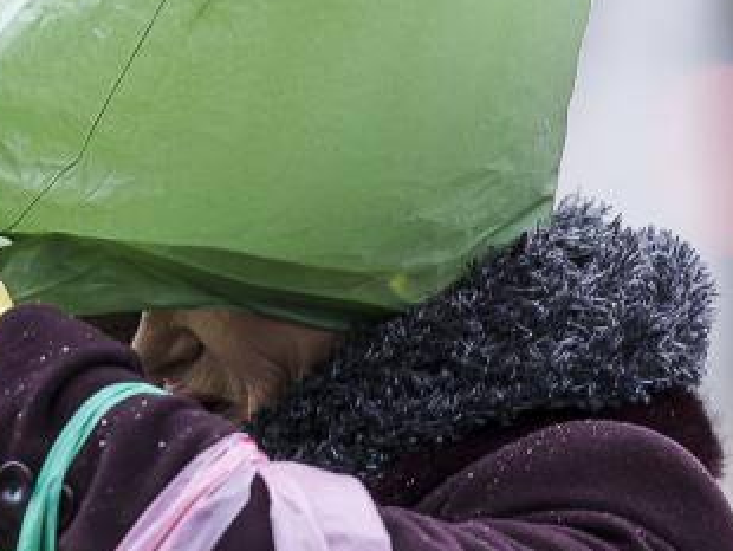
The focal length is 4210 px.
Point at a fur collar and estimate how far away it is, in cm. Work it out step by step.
Position in the image: (511, 348)
Edge pixels: (256, 438), (710, 277)
Size in the image = sqrt((710 - 256)**2 + (438 - 277)**2) = 482 px
Real size ~ 27.2 cm
Distance from the camera = focal length * real size / size in the image = 4210 * 27.2 / 482 = 237.6 cm
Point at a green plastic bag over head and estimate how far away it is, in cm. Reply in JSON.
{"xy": [292, 24], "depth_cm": 231.1}
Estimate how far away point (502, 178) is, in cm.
239.7
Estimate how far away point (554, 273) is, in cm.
238.2
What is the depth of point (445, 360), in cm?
237.4
